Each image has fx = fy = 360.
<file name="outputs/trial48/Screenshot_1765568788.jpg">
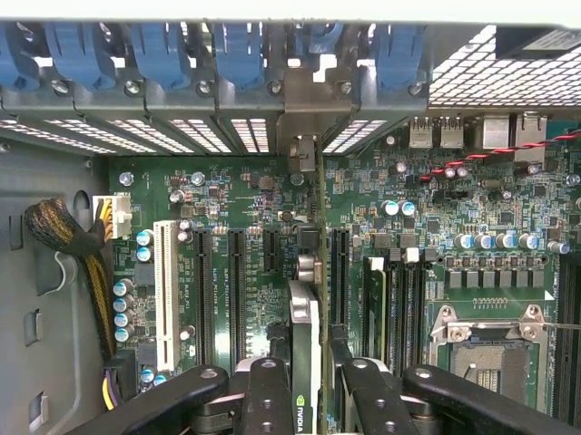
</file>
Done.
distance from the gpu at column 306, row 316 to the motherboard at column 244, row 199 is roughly 9.7 cm
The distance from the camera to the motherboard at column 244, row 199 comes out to 21.3 cm.
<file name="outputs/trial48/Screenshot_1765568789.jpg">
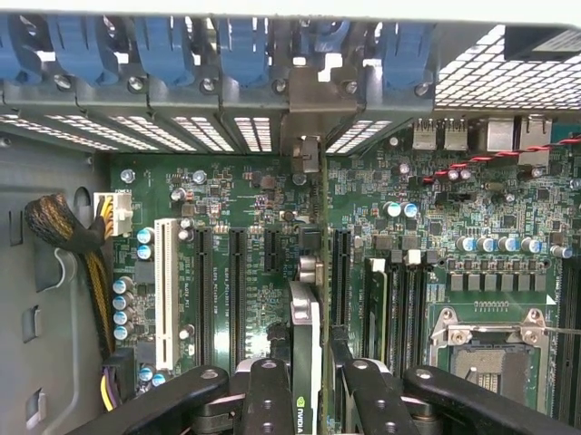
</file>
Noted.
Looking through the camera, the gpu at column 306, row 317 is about 13.8 cm away.
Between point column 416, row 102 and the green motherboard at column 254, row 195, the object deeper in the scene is the green motherboard at column 254, row 195.
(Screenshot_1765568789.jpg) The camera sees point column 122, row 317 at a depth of 20.6 cm.
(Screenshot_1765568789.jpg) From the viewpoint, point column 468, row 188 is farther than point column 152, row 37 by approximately 13.1 cm.
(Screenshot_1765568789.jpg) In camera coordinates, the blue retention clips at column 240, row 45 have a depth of 8.6 cm.
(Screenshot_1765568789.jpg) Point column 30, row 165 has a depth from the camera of 15.0 cm.
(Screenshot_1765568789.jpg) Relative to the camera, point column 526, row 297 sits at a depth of 22.1 cm.
